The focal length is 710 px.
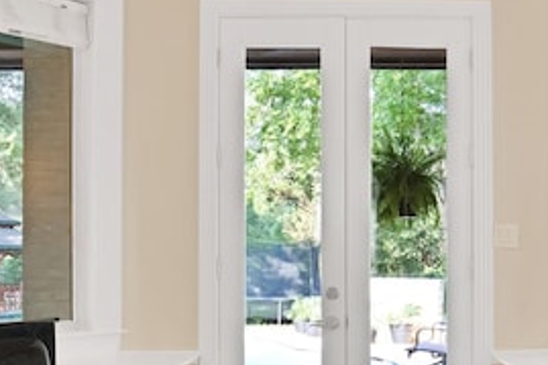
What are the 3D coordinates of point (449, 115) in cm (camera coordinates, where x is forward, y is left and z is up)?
(323, -80, 30)

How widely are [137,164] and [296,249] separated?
2.64 feet

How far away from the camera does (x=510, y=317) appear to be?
307 cm

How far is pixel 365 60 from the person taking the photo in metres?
3.28

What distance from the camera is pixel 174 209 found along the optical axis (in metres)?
3.28

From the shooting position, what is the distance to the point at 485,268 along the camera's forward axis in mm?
3094

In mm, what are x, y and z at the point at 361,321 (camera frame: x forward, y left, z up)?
(3138, -398, -628)

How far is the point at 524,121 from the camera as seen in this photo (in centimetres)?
316

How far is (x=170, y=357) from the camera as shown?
3.08 meters

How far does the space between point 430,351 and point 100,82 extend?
6.16 ft

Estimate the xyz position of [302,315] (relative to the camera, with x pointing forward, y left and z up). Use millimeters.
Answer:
(3175, -132, -602)

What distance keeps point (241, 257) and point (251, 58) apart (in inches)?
35.6

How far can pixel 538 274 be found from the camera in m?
3.08

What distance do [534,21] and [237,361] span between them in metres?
2.05

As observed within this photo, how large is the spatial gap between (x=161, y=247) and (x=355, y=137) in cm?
101

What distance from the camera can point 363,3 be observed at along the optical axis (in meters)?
3.30

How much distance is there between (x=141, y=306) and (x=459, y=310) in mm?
1438

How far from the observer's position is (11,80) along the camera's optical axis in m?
3.15
